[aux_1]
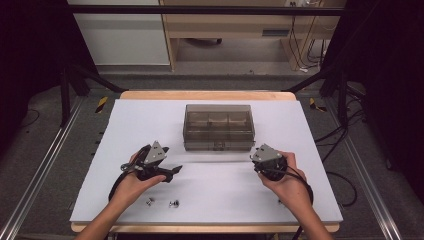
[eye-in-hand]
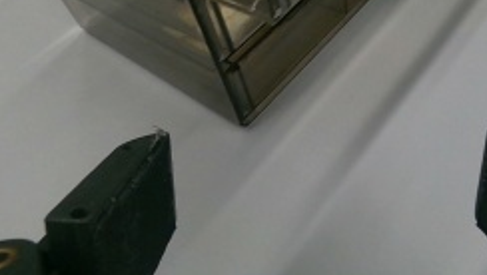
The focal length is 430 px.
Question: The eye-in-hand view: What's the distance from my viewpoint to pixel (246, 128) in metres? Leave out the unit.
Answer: 0.195

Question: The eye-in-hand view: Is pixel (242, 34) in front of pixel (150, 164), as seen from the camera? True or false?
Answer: false

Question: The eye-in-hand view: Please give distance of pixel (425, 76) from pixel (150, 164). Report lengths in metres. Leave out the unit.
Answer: 0.145

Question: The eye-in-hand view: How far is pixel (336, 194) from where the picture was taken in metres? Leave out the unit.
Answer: 0.166

